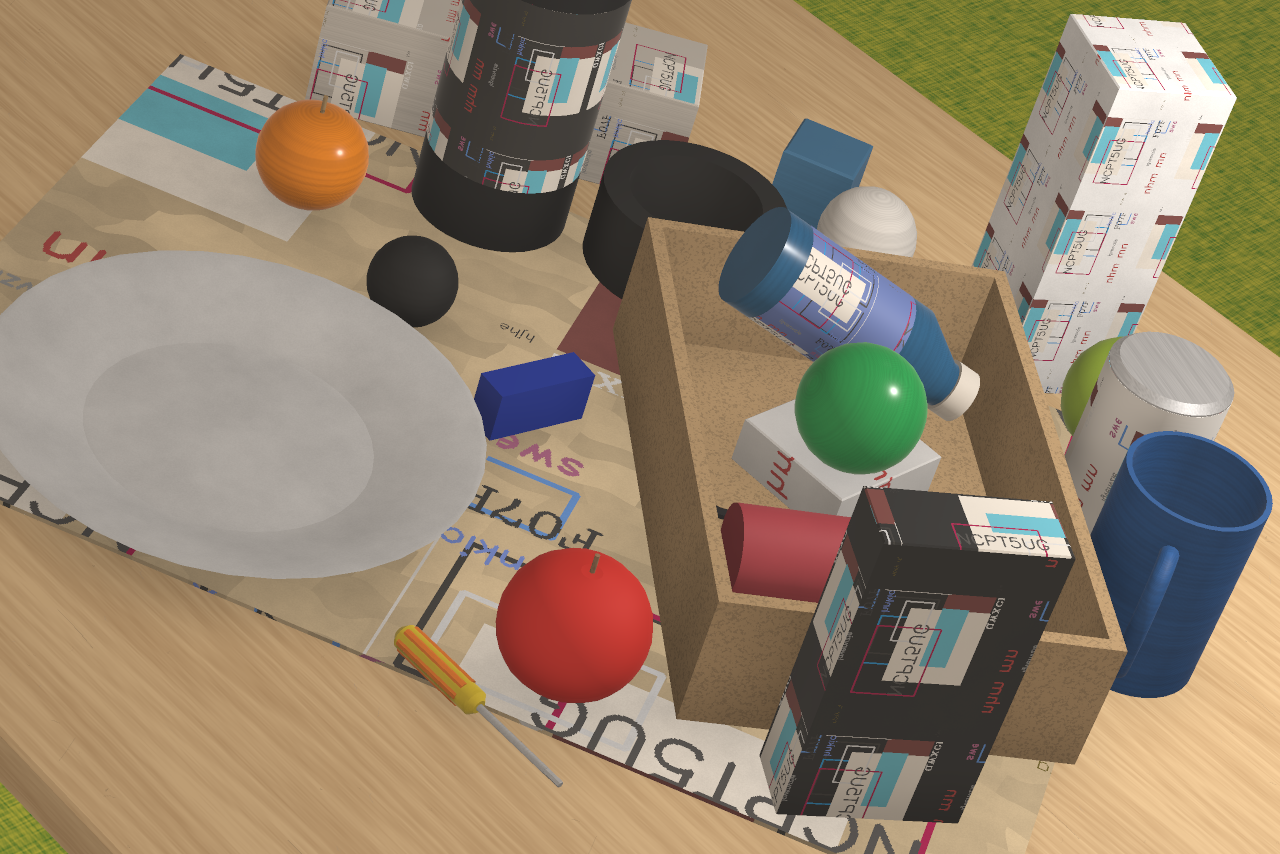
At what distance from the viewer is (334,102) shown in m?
1.850

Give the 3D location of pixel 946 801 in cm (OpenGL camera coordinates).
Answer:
(14.1, -17.3, -150.6)

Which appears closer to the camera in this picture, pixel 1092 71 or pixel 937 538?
pixel 937 538

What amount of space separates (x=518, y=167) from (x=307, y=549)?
30.7 cm

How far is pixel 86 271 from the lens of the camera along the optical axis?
1.641m

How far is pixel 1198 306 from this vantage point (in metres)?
1.930

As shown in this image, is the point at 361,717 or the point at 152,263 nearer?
the point at 361,717

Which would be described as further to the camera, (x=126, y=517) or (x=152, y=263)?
(x=152, y=263)

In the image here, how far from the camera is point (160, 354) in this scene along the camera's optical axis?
1.632 metres

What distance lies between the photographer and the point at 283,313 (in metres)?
1.670

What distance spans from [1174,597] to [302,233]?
506 millimetres

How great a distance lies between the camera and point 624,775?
4.887 ft

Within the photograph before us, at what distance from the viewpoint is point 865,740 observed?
1.469m

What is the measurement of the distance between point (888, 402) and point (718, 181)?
258 mm

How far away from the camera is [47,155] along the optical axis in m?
1.751

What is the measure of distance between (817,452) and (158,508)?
1.085ft

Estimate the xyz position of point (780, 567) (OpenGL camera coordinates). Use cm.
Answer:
(6.8, -6.8, -157.4)
